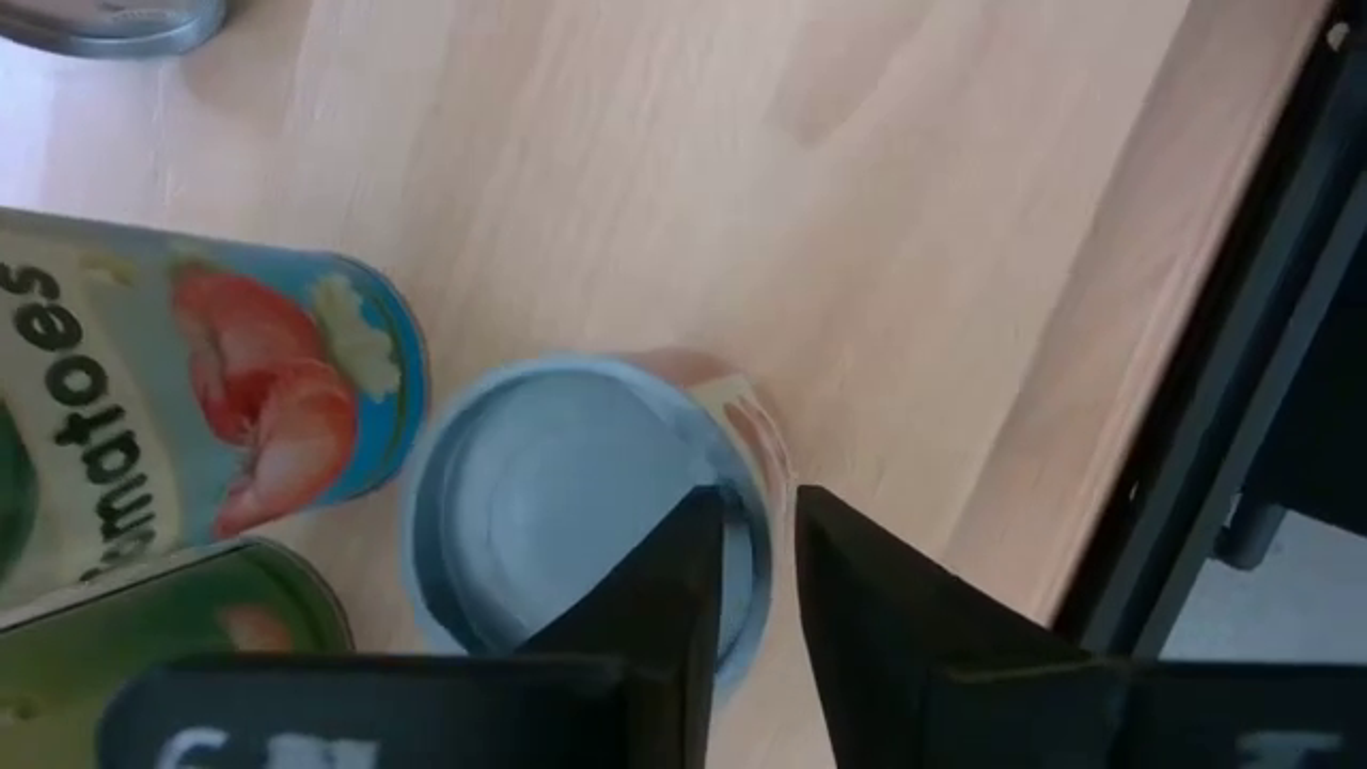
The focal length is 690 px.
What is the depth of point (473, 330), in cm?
17.9
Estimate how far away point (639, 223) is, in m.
0.167
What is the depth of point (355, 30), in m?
0.179
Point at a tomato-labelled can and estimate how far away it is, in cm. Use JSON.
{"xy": [216, 372], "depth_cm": 11.7}
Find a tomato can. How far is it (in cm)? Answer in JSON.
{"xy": [577, 441], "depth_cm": 12.5}
